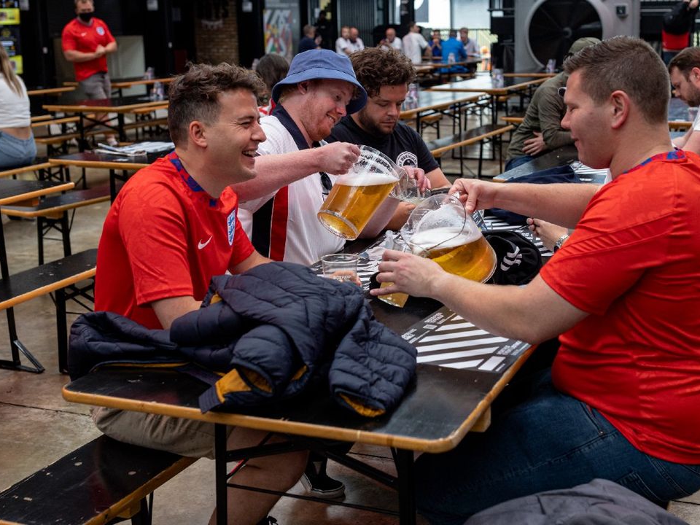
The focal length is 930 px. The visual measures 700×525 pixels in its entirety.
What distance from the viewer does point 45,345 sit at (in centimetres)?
459

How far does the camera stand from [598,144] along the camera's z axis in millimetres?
2026

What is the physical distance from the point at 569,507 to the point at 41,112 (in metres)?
13.1

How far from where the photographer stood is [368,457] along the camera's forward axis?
3.35m

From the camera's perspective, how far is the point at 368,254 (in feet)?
9.48

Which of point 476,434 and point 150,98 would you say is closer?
point 476,434

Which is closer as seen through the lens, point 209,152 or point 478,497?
point 478,497

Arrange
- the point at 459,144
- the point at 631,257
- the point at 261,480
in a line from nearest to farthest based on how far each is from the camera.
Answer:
1. the point at 631,257
2. the point at 261,480
3. the point at 459,144

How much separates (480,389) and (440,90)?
8.20 metres

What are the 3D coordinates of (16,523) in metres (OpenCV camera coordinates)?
(-0.69, 0.54, 1.95)

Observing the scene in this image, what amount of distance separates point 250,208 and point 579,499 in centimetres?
159

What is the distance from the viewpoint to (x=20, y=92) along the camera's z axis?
675 cm

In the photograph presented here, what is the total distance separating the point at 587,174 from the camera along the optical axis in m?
4.22

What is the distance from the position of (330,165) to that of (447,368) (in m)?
0.76

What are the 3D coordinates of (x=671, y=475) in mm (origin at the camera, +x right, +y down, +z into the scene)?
(666, 441, 1908)

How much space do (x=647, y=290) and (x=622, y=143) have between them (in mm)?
350

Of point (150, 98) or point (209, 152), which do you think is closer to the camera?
point (209, 152)

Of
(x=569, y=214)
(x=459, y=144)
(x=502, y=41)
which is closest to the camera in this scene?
(x=569, y=214)

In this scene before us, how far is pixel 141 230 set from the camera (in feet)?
7.09

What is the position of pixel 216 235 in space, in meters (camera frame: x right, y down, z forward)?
(-0.35, -0.07, 2.43)

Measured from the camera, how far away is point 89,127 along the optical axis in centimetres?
919

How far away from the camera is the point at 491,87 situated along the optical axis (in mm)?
9558

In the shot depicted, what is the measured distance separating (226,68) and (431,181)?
150 centimetres
